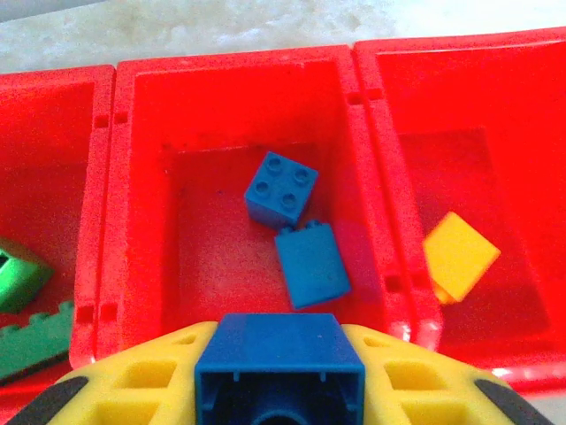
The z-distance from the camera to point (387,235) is 143 millimeters.
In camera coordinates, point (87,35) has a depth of 284 millimeters.
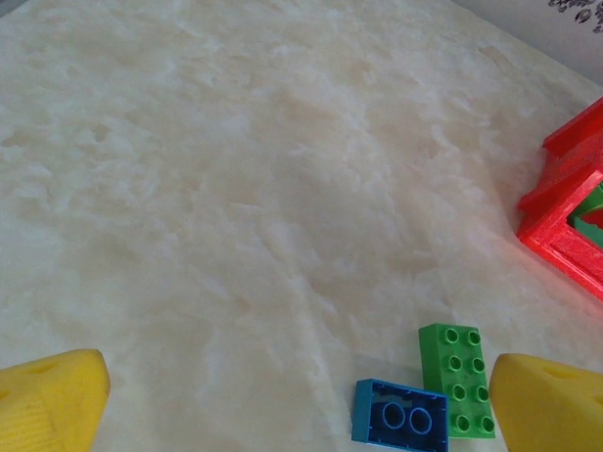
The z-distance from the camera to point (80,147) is 243 millimeters.
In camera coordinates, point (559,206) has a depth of 268 millimeters.
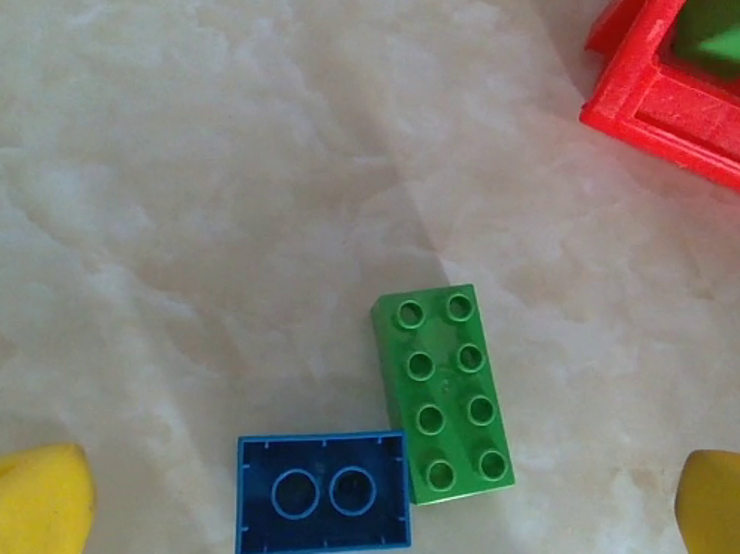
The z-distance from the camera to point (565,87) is 242 millimeters.
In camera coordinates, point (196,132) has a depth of 211 millimeters.
